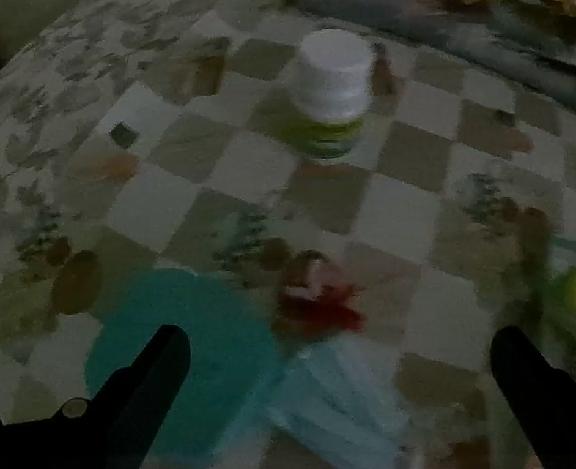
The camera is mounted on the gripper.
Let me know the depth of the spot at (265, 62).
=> 0.372 metres
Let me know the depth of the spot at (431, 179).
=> 0.302 metres
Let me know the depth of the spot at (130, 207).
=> 0.290 metres
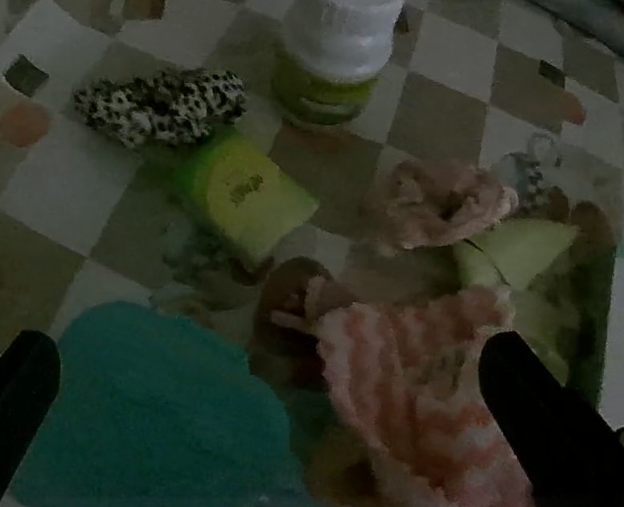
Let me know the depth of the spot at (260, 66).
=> 0.297 metres
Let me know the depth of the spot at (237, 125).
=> 0.279 metres
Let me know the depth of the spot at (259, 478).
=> 0.143 metres
